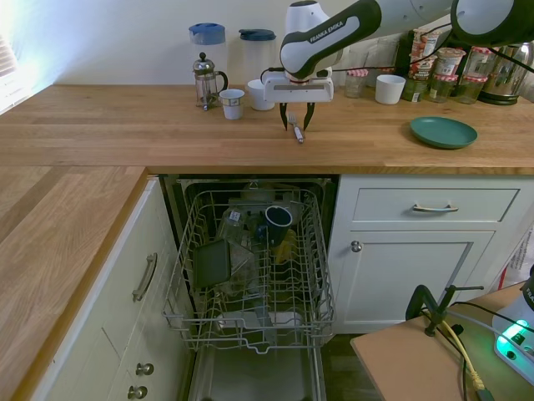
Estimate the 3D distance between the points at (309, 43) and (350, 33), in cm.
9.7
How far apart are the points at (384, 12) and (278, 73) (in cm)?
37.0
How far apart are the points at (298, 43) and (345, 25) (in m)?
0.117
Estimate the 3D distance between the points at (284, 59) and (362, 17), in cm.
19.7
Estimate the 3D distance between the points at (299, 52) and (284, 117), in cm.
29.4
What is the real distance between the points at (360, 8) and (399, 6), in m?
0.066
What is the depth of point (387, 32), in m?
0.612
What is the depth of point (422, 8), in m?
0.550
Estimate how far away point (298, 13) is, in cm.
77.1
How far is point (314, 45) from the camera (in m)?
0.681
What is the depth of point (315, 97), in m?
0.938
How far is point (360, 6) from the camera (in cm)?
58.8
